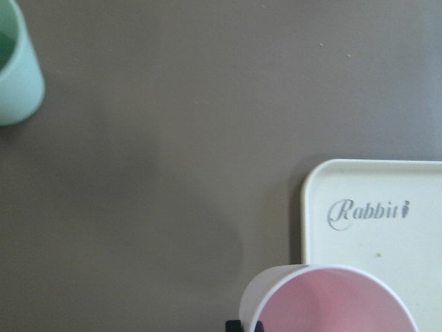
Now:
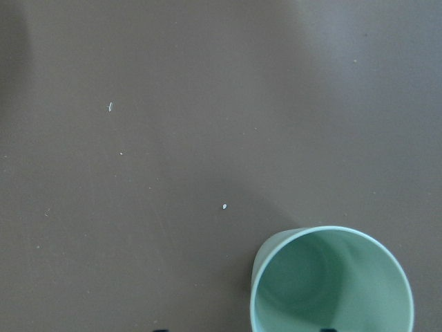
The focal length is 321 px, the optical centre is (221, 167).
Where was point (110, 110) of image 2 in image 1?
out of view
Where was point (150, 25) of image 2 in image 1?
out of view
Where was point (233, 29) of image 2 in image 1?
out of view
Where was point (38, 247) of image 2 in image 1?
out of view
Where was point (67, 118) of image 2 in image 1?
out of view
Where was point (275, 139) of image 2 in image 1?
out of view
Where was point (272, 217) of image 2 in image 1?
out of view
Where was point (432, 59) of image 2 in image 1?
out of view
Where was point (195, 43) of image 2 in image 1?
out of view
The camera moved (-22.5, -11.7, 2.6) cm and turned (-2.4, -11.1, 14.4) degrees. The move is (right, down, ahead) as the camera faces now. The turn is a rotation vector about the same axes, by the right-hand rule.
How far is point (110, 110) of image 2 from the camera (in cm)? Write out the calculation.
Same point in image 1: out of view, so can't triangulate
Estimated depth ≈ 24.4 cm
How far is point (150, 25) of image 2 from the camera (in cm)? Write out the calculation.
Same point in image 1: out of view, so can't triangulate
Estimated depth ≈ 25.1 cm
